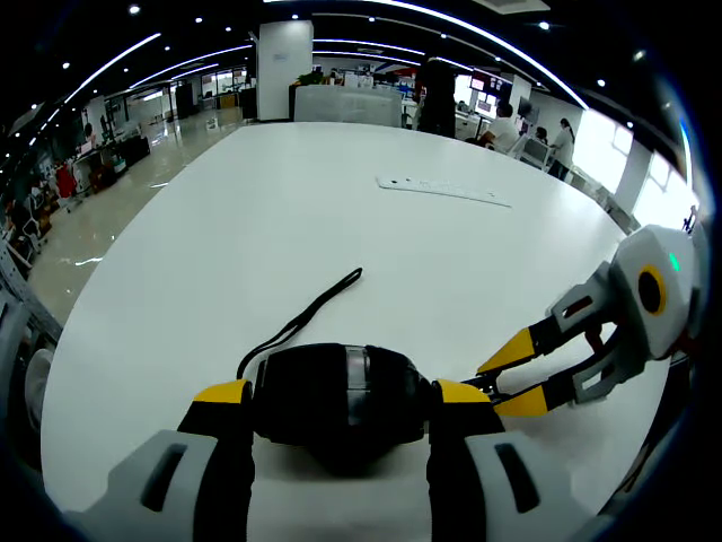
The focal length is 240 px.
depth reading for the point at 262,343 (millimeters): 186
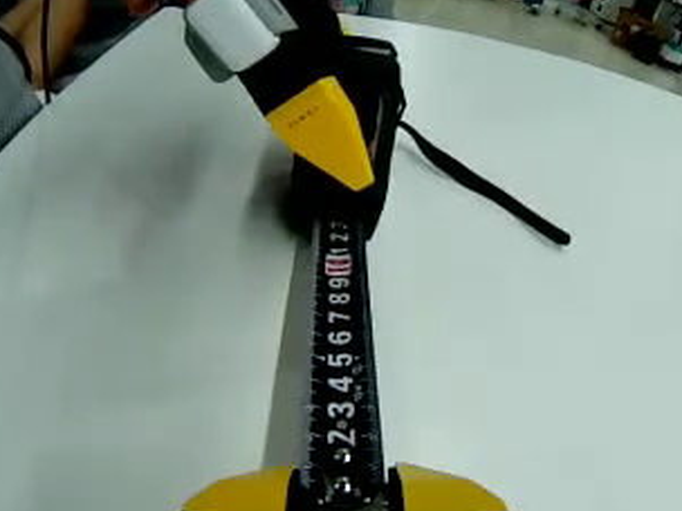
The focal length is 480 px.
depth reading for the point at 638,57 (millimeters): 3531
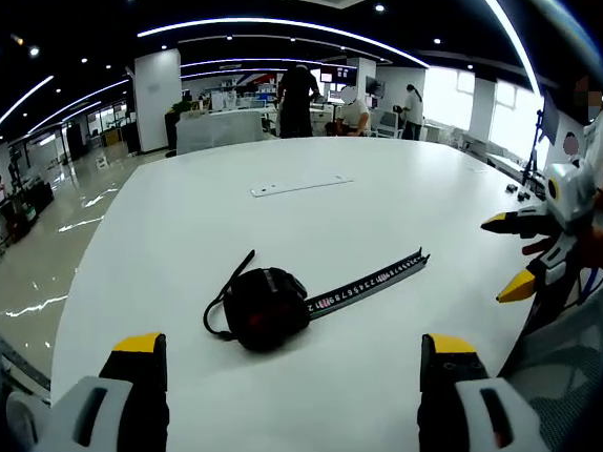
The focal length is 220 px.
depth reading for the point at 480,306 (millimeters): 262
